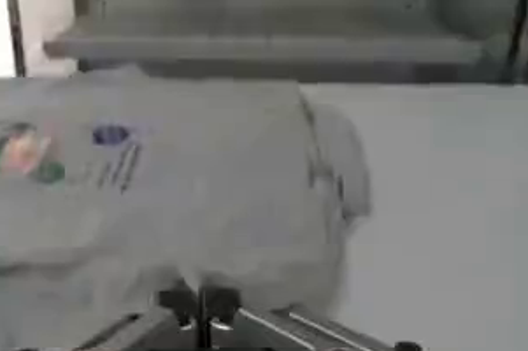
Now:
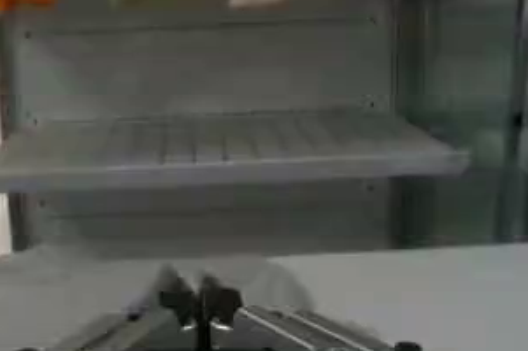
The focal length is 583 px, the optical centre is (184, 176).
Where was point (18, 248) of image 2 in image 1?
hidden
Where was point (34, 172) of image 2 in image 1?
[103, 42]
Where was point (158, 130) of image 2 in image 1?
[212, 17]
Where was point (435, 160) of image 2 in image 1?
[454, 51]
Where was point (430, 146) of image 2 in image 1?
[451, 38]
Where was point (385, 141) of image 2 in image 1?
[410, 33]
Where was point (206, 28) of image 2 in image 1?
out of view
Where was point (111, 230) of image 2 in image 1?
hidden
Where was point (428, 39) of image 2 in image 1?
out of view
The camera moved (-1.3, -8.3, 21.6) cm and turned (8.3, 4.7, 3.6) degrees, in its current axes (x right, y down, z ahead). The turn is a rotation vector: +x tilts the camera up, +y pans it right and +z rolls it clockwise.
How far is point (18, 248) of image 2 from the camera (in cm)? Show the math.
In image 1: hidden, so can't triangulate
Depth ≈ 143.2 cm
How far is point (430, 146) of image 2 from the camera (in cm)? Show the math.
In image 1: (451, 38)
Lens distortion: small
Without the rotation = (451, 38) rotated by (-8.3, -4.7, -3.6) degrees = (383, 114)
Shift in x = 383 - 430 = -47 px
Pixels from centre = 383 - 184 = 199 px
Depth = (focal length * move right - pixels from centre * move ahead) / shift = (583 * (-1.3) - 199 * 21.6) / (-47) = (-757.9 - 4298.4) / (-47) = -5056.3 / (-47) = 107.6 cm
